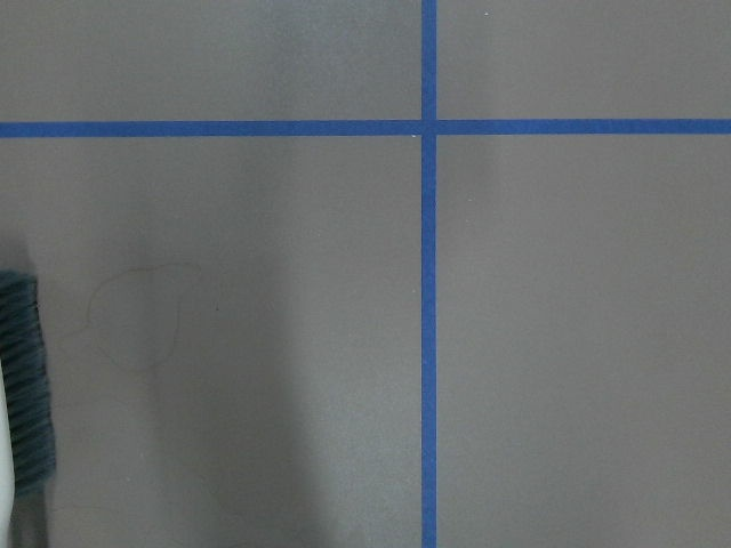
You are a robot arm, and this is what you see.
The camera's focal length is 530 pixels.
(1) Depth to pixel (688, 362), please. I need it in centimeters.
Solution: Along the camera's viewing axis, pixel (688, 362) is 35.9 cm out.
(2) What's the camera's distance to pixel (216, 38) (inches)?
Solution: The range from the camera to pixel (216, 38) is 13.5 in.
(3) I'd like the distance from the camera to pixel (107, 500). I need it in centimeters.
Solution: Seen from the camera, pixel (107, 500) lies at a depth of 35.8 cm.
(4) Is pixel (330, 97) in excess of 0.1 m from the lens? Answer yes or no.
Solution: yes
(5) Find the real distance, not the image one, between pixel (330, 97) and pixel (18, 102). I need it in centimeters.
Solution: The segment joining pixel (330, 97) and pixel (18, 102) has a length of 20.3 cm.
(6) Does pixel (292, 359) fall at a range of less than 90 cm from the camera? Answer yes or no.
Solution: yes
